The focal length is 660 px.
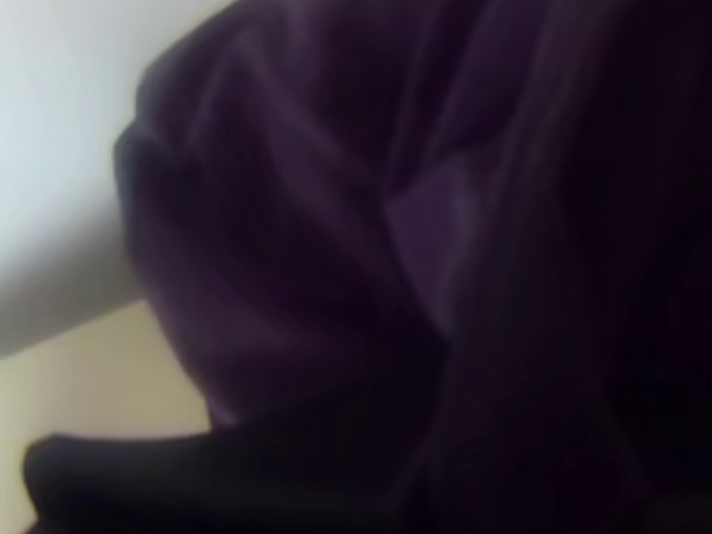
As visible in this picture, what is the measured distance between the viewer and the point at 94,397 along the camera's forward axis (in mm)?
433

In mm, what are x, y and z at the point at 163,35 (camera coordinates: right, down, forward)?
(-157, -171, 476)

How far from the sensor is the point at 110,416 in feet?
1.370

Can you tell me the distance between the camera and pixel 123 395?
1.366 ft

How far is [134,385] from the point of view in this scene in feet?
1.352

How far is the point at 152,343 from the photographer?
0.416 m

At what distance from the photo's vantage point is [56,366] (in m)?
0.470

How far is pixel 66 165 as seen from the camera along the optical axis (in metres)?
0.612

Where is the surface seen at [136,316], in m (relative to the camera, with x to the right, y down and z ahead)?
(-0.151, 0.036, 0.433)

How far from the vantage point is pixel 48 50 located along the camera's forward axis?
1.575 ft

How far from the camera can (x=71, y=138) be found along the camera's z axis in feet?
1.894

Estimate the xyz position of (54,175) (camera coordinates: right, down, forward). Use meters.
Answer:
(-0.316, -0.082, 0.624)
